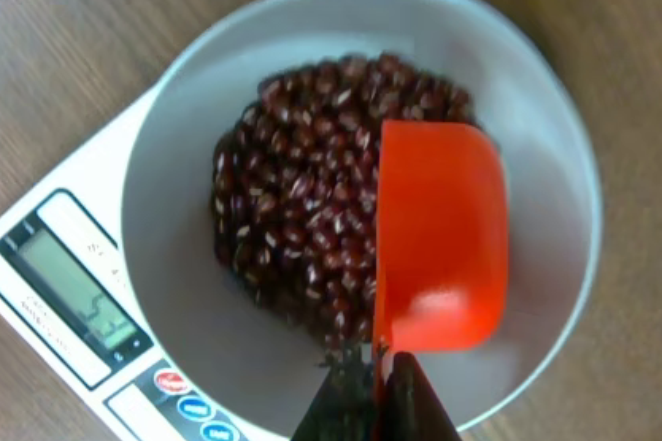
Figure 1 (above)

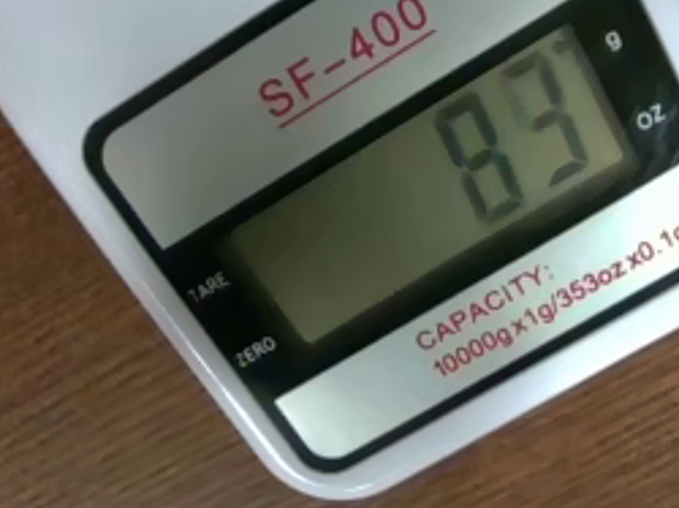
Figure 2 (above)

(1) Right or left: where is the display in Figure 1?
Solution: Left.
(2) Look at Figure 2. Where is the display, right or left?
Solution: Right.
